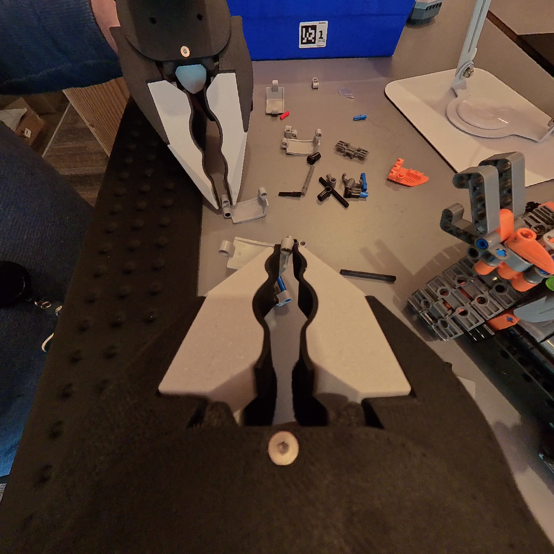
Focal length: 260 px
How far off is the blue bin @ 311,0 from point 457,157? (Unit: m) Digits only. 0.281
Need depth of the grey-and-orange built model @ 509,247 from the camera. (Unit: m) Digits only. 0.118
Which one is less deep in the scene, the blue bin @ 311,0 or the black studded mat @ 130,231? black studded mat
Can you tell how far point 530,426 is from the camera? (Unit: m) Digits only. 0.166
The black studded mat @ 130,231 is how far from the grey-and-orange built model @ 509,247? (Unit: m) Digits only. 0.263
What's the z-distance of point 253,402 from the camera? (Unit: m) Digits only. 0.180
